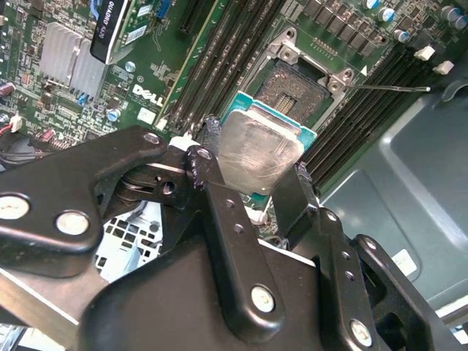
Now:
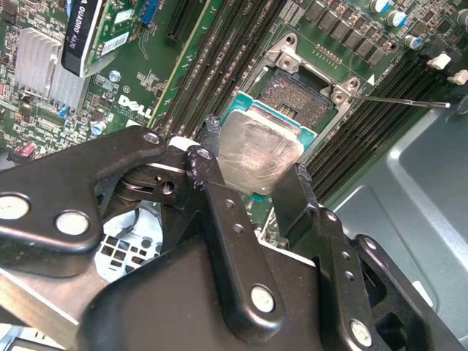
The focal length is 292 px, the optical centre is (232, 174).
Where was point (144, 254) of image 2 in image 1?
[152, 237]
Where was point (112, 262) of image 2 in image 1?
[123, 244]
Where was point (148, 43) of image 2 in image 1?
[161, 36]
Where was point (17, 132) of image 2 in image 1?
[38, 119]
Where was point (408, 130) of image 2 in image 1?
[398, 118]
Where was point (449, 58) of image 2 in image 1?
[433, 50]
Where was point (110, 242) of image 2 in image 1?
[120, 225]
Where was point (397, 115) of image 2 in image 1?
[388, 103]
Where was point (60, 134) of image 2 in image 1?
[77, 121]
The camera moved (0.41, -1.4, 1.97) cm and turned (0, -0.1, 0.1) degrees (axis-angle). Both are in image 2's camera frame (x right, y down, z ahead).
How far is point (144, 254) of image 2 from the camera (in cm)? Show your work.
In image 1: (152, 237)
Lens distortion: small
Without the rotation = (152, 237) rotated by (0, 0.1, -0.1) degrees = (153, 237)
Shift in y = 237 - 254 = -17 px
Pixels from centre = 237 - 174 = 63 px
Depth = (focal length * move down - pixels from centre * move ahead) / shift = (292 * (-1.4) - 63 * 1.97) / (-17) = (-408.8 - 124.11) / (-17) = -532.91 / (-17) = 31.3 cm
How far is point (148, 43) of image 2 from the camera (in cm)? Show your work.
In image 1: (161, 36)
Lens distortion: small
Without the rotation = (161, 36) rotated by (0, 0.1, -0.1) degrees = (161, 36)
Shift in x = 161 - 148 = 13 px
Pixels from centre = 161 - 232 = -71 px
Depth = (focal length * move right - pixels from centre * move ahead) / shift = (292 * 0.41 - (-71) * 1.97) / 13 = (119.72 - (-139.87)) / 13 = 259.59 / 13 = 20.0 cm
